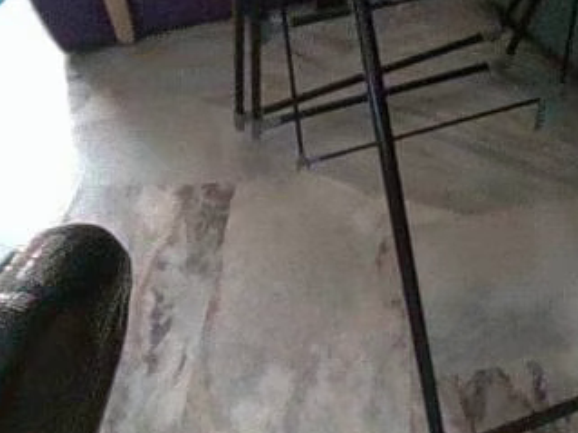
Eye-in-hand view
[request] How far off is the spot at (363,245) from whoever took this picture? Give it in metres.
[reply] About 1.209 m
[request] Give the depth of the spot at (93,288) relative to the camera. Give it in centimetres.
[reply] About 8.5 cm
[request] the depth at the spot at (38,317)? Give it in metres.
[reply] About 0.074 m
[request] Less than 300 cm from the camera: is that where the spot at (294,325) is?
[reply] Yes
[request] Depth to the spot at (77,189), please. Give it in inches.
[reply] About 55.7 in
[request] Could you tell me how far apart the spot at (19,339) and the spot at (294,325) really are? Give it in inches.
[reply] About 40.8 in
